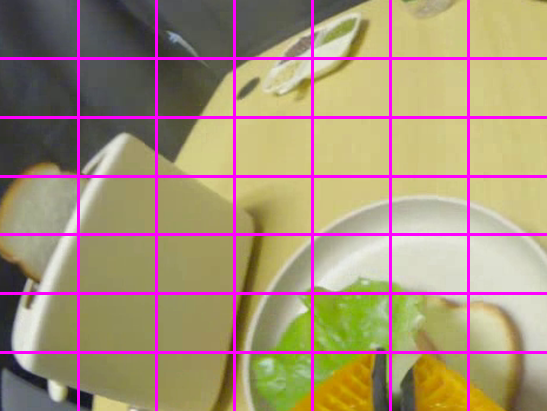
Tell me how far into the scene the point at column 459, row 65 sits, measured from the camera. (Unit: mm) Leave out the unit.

339

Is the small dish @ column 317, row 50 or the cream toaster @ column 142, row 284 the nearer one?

cream toaster

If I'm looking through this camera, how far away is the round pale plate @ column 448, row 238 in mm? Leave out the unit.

222

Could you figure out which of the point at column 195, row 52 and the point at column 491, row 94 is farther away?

point at column 195, row 52

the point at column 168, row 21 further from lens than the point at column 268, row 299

yes

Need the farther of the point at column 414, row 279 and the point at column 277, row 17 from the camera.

point at column 277, row 17

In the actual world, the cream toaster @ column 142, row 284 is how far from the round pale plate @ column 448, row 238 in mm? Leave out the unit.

216

